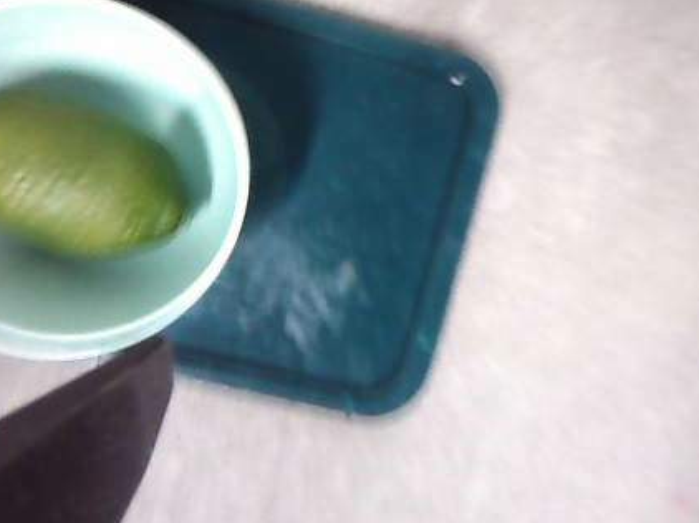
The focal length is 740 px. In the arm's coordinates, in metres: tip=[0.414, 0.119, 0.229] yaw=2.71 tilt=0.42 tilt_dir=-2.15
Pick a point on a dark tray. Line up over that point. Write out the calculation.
Dark tray: at (371, 123)
Where the gripper would land: (411, 269)
Error right in the image ≈ -0.018 m
Error up in the image ≈ 0.061 m
Image right, in the arm's axes = (cos(yaw), sin(yaw)) = (cos(2.71), sin(2.71)) = (-0.908, 0.418)
Image up, in the arm's axes = (-sin(yaw), cos(yaw)) = (-0.418, -0.908)
Move = error right × image right + error up × image up = -0.018 × (-0.908, 0.418) + 0.061 × (-0.418, -0.908) = (-0.009, -0.063) m
New position = tip + move = (0.414, 0.119) + (-0.009, -0.063) = (0.405, 0.056) m
Length of the move = √((-0.009)² + (-0.063)²) = 0.064 m
Lined up before moving (within 0.02 m)? 0.064 ≥ 0.02, so no
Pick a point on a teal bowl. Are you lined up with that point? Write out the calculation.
Teal bowl: at (25, 302)
Where the gripper would land: (411, 269)
Error right in the image ≈ -0.138 m
Error up in the image ≈ -0.009 m
Image right, in the arm's axes = (cos(yaw), sin(yaw)) = (cos(2.71), sin(2.71)) = (-0.908, 0.418)
Image up, in the arm's axes = (-sin(yaw), cos(yaw)) = (-0.418, -0.908)
Move = error right × image right + error up × image up = -0.138 × (-0.908, 0.418) + (-0.009) × (-0.418, -0.908) = (0.129, -0.050) m
New position = tip + move = (0.414, 0.119) + (0.129, -0.050) = (0.543, 0.069) m
Length of the move = √(0.129² + (-0.050)²) = 0.138 m
Lined up (within 0.02 m)? 0.138 ≥ 0.02, so no
